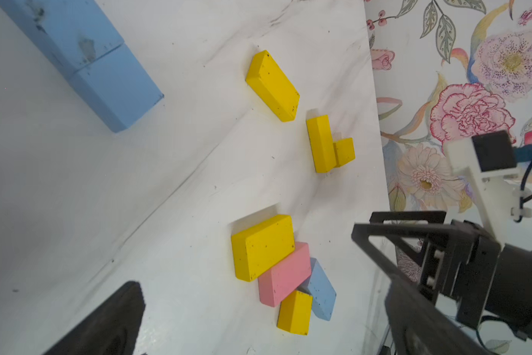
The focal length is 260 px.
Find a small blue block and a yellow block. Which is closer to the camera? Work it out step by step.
Small blue block: at (316, 286), depth ~ 25.1 cm
Yellow block: at (268, 80), depth ~ 22.0 cm
Compare the depths: 22.0 < 25.1
Answer: yellow block
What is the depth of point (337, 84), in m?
0.381
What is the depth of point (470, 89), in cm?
50.8
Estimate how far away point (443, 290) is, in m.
0.182
